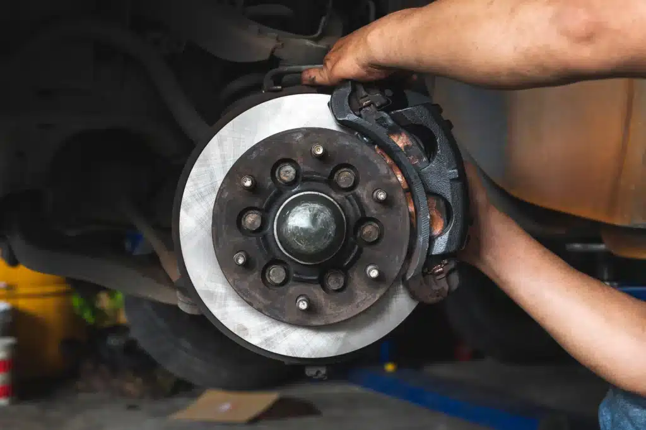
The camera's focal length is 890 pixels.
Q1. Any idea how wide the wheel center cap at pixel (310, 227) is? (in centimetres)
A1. 6.7 centimetres.

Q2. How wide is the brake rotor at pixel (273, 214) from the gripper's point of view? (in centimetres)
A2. 25.1 centimetres.

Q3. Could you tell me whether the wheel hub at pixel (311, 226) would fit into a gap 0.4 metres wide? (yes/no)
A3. Yes.

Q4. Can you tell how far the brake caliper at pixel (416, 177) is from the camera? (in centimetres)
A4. 83.7 centimetres.

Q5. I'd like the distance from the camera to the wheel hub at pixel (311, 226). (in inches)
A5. 32.3 inches.

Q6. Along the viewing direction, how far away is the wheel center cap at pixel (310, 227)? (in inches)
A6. 32.3 inches.

